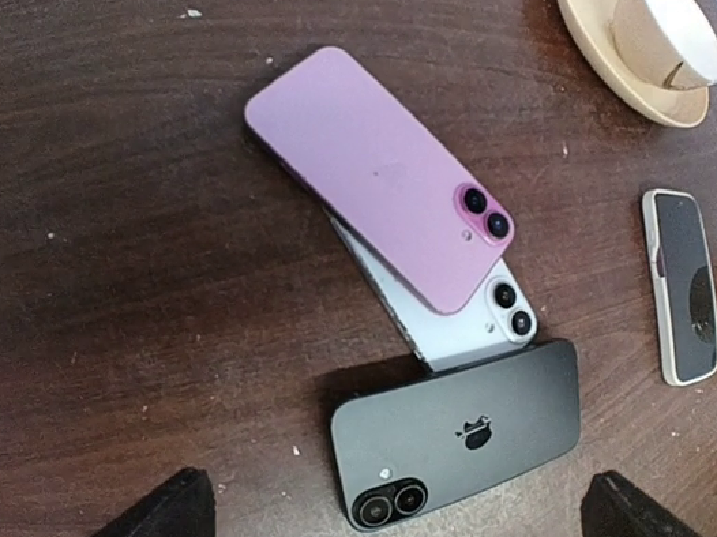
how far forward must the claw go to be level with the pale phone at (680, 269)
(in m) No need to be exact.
0.22 m

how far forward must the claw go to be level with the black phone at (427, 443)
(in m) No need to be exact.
0.09 m

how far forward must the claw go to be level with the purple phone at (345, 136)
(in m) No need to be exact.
0.16 m

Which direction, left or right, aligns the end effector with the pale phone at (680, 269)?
Right

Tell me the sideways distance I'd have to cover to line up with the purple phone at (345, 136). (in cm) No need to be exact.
Left: 3 cm

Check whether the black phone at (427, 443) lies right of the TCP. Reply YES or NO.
YES

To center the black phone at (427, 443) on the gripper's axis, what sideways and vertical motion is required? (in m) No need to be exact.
Right: 0.01 m and down: 0.08 m

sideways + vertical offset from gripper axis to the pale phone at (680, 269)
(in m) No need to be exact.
Right: 0.22 m and down: 0.04 m

